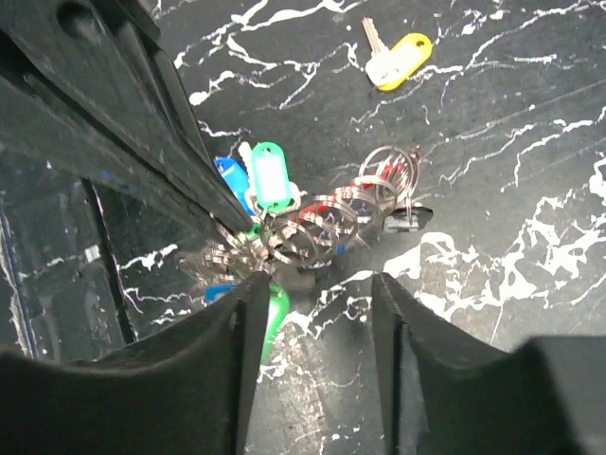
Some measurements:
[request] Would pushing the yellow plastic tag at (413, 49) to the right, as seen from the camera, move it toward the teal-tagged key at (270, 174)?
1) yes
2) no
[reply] 2) no
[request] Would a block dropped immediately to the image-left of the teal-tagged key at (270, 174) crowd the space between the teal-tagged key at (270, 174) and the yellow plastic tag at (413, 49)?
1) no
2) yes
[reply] 1) no
